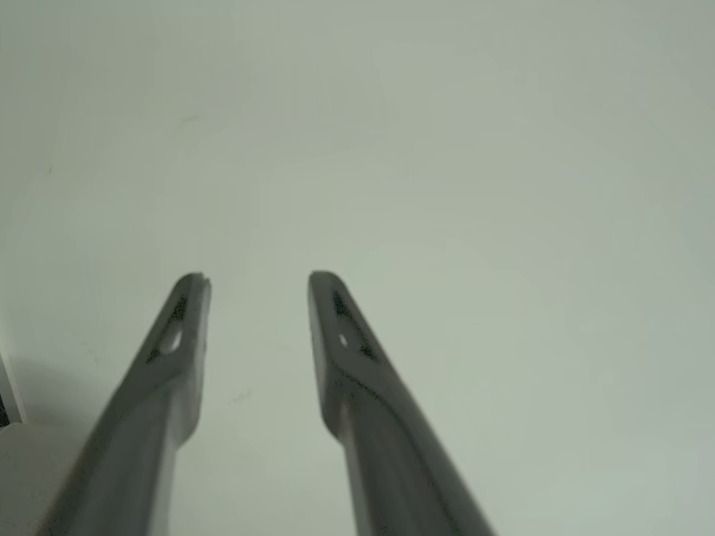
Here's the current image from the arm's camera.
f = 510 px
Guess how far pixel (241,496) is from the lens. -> About 87.5cm from the camera.
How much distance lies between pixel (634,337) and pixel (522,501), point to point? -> Just about 35.1cm.
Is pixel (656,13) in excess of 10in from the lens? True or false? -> True.
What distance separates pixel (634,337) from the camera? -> The depth is 75.3cm.
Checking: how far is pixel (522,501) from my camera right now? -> I'd estimate 92.1cm.
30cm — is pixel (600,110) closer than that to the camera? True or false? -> False.
